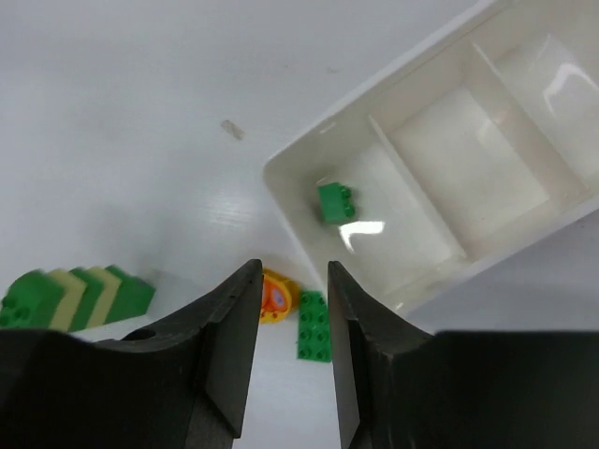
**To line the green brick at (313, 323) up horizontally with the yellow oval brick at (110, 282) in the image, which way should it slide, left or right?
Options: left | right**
left

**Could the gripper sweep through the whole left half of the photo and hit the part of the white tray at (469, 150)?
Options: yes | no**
no

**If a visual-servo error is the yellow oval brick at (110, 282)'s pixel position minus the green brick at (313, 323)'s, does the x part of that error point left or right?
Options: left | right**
left

